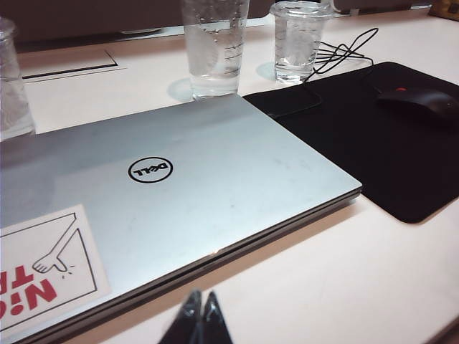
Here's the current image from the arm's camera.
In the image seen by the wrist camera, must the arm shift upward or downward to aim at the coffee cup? up
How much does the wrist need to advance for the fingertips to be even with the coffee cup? around 14.6 in
